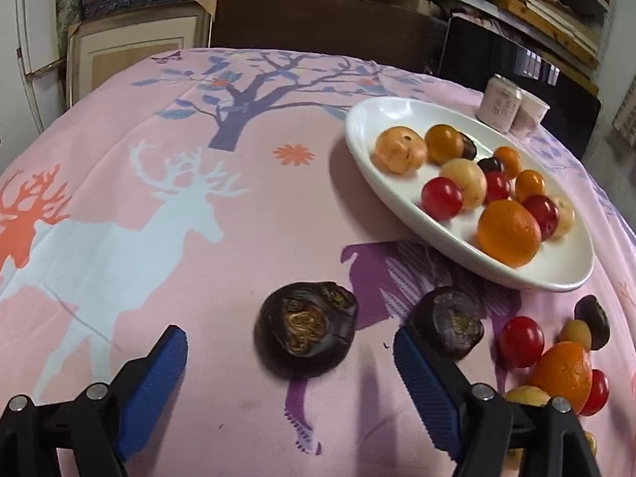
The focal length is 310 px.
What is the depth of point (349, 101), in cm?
34.8
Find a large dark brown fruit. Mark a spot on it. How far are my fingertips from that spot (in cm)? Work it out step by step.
Where the fingertips would meet: pixel (288, 330), depth ≈ 13.1 cm
Large dark brown fruit: pixel (307, 336), depth ≈ 11.9 cm
Forward = object depth - fingertip depth = 11.9 - 13.1 = -1.2 cm
Right of the fingertips ≈ 0.7 cm
Down from the fingertips ≈ 0.0 cm
Distance = √(forward² + right² + down²) = √((-1.2)² + 0.7² + 0.0²) = 1.4 cm
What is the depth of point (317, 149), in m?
0.252
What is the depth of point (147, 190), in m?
0.193
